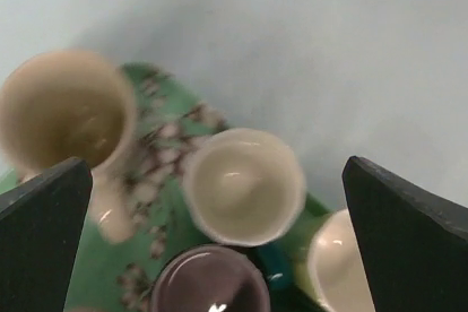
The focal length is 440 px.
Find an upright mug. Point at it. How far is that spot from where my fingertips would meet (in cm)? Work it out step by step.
Where the fingertips would meet: at (216, 166), depth ≈ 14.9 cm
Upright mug: at (240, 185), depth ≈ 34.9 cm
Forward = object depth − fingertip depth = 34.9 − 14.9 = 20.0 cm
Right of the fingertips ≈ 1.7 cm
Down from the fingertips ≈ 3.8 cm
Total distance = √(forward² + right² + down²) = √(20.0² + 1.7² + 3.8²) = 20.4 cm
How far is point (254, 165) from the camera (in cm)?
33.5
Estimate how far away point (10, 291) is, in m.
0.094
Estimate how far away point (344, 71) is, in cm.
46.8
